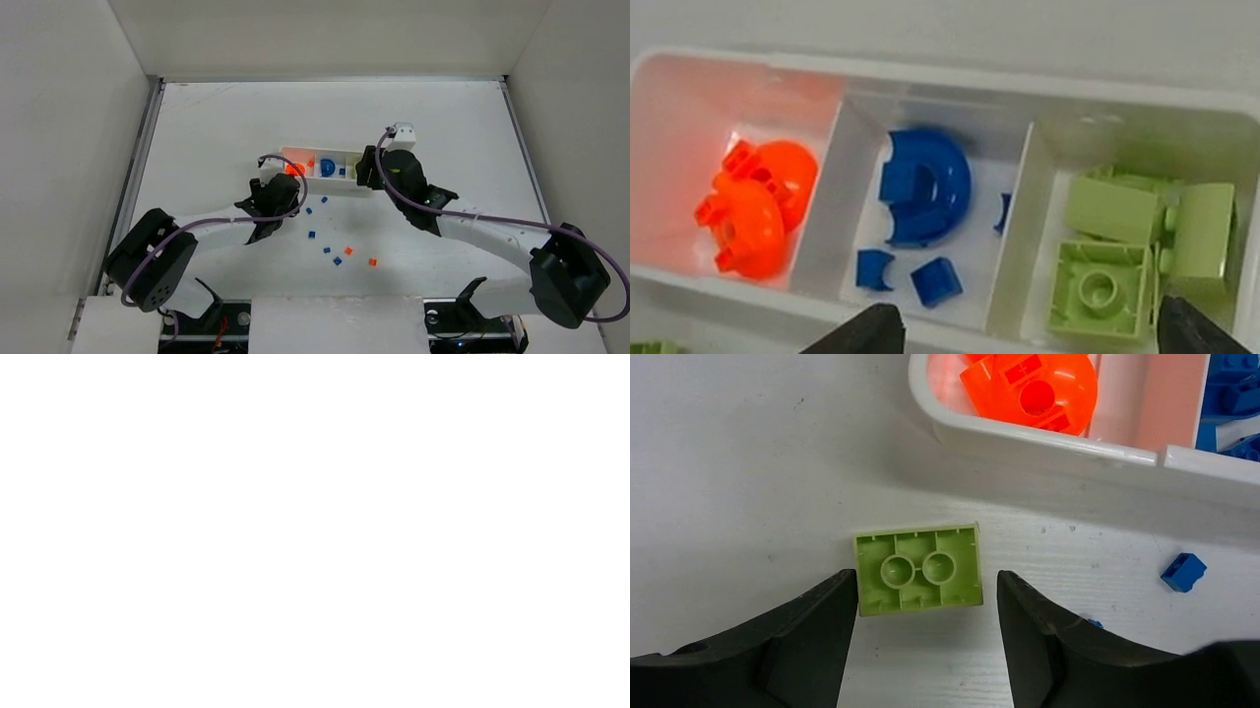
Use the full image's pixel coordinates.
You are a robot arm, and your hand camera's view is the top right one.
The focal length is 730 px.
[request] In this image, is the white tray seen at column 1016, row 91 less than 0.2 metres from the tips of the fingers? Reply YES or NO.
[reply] YES.
